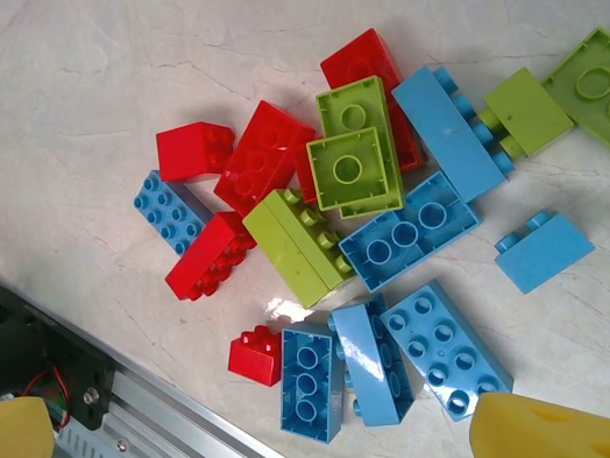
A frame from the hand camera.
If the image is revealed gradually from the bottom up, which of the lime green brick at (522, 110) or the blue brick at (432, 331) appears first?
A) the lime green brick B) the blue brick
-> B
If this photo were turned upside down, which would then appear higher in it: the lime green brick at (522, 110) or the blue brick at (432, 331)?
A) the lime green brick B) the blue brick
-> B
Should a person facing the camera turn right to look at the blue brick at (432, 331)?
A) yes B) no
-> B
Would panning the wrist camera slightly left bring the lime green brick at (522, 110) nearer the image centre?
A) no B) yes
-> A
